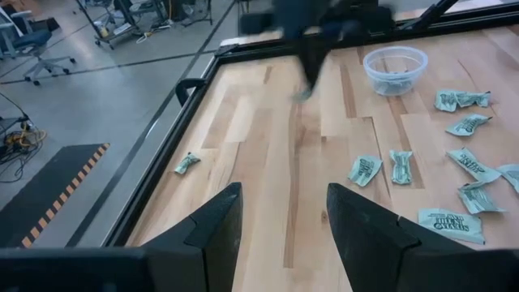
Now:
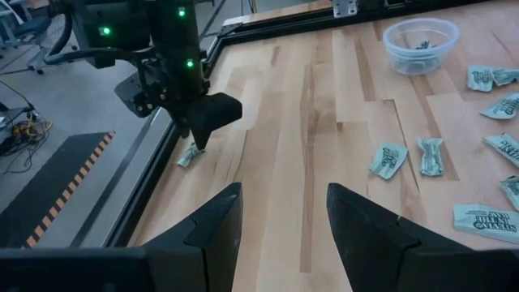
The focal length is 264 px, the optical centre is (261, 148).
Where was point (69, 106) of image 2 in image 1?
[64, 117]
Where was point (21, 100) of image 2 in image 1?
[16, 111]
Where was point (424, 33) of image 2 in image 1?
[400, 59]
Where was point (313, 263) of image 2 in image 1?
[295, 259]
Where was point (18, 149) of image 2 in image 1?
[9, 159]
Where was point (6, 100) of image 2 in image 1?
[1, 110]
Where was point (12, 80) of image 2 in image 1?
[8, 90]
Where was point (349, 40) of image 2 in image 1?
[335, 63]
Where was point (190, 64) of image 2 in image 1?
moved
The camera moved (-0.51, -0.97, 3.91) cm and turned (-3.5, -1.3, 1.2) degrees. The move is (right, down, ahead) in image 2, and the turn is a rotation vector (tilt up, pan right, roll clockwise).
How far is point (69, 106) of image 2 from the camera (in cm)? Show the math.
In image 1: (64, 117)
Lens distortion: small
Corrected for the turn = (64, 117) rotated by (3.5, 1.3, -1.2) degrees = (71, 105)
Disparity in x = 71 - 69 = 2 px, too small to triangulate
Depth by eye: about 279.6 cm
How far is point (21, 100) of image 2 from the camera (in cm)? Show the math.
In image 1: (16, 111)
Lens distortion: small
Corrected for the turn = (16, 111) rotated by (3.5, 1.3, -1.2) degrees = (24, 100)
Disparity in x = 24 - 21 = 3 px, too small to triangulate
Depth by eye: about 292.1 cm
